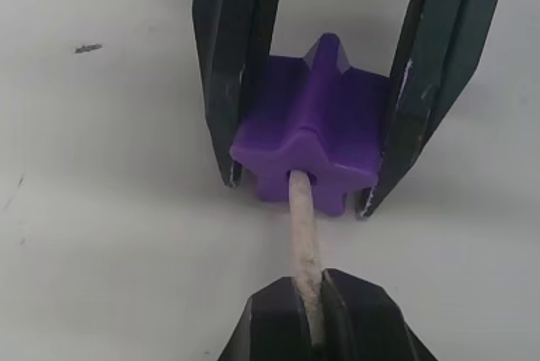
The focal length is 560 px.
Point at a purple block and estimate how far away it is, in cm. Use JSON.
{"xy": [312, 121], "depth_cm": 11.6}
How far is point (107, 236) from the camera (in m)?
0.137
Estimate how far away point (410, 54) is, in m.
0.111
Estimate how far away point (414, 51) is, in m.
0.111
